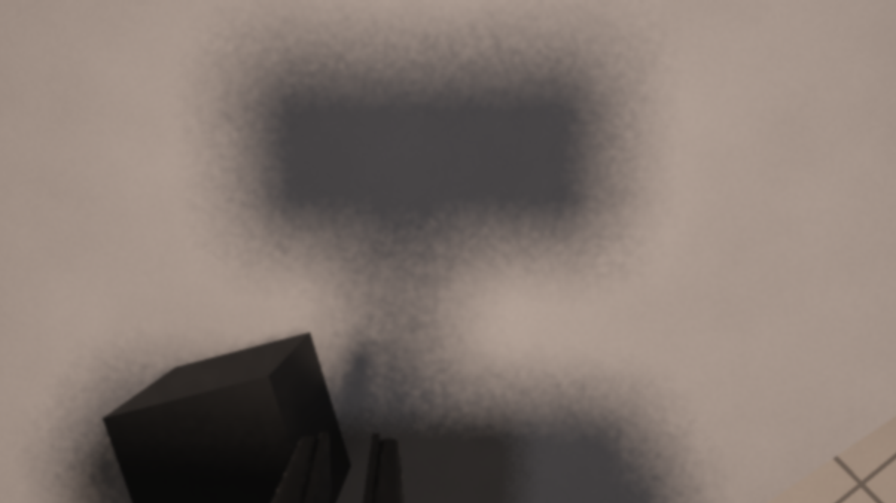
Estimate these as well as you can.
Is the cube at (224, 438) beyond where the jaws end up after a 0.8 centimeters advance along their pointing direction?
Yes.

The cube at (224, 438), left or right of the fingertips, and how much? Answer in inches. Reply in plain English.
The lateral shift required before the jaws line up with the cube at (224, 438) is 0.9 inches to the left.

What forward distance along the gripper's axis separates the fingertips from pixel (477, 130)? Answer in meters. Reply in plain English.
The axial distance from the jaws to pixel (477, 130) is 0.060 meters.

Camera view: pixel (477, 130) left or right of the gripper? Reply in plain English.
Pixel (477, 130) lies to the gripper's right.

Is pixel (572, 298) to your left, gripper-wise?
No.

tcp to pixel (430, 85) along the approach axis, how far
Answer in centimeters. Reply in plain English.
The remaining forward travel before the fingers are even with pixel (430, 85) is 6.3 centimeters.

